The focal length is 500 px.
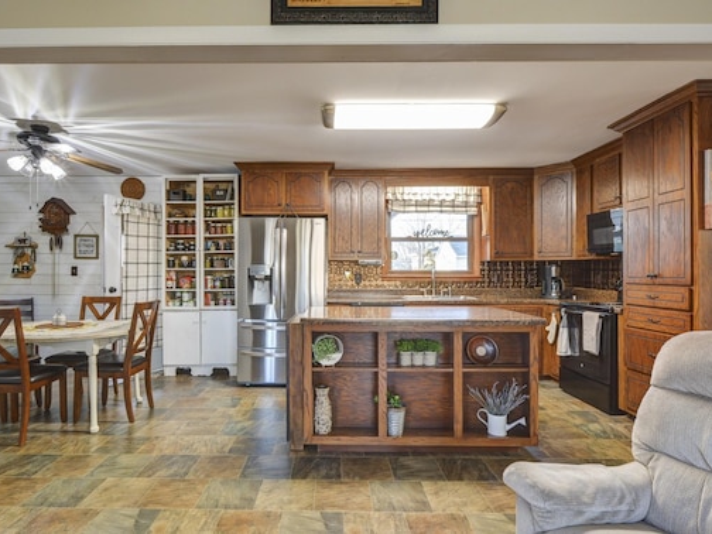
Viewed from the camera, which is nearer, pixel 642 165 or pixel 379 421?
pixel 379 421

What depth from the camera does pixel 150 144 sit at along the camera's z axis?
4544mm

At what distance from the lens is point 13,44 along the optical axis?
2068mm

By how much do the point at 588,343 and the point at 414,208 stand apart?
2.57 m

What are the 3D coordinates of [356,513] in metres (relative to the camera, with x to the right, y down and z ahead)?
(0.00, 1.22, 2.45)

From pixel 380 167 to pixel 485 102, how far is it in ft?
7.47

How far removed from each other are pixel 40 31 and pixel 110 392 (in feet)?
12.1

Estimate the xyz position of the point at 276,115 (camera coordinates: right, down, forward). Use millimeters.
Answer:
(-608, -1151, 3750)

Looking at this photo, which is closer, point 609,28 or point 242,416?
point 609,28

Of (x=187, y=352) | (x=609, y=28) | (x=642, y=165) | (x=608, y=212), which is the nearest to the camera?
(x=609, y=28)

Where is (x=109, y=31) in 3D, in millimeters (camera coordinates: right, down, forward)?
(-1042, -993, 2073)

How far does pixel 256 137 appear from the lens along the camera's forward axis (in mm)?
4362

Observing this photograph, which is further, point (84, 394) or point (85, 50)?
point (84, 394)

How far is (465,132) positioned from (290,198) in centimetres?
206

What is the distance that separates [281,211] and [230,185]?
0.87 metres

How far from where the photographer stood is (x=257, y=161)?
5.30 metres

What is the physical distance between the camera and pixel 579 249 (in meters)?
5.25

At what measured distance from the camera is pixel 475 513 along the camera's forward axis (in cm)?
246

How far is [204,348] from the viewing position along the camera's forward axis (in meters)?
5.68

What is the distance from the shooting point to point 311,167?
5.36 m

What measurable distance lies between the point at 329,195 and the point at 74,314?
347cm

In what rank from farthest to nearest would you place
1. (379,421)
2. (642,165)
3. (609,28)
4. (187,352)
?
(187,352) → (642,165) → (379,421) → (609,28)

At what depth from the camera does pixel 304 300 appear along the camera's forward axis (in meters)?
5.22
